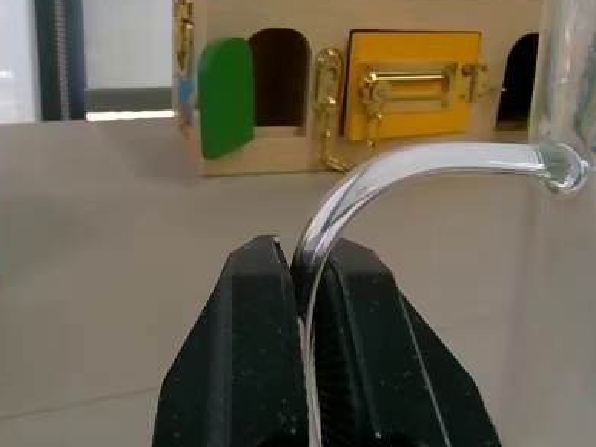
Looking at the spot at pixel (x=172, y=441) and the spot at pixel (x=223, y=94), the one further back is the spot at pixel (x=223, y=94).
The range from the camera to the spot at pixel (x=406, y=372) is 0.07 meters.
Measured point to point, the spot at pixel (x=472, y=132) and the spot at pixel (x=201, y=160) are 0.21 meters apart.
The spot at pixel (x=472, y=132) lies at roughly 0.47 meters from the camera.
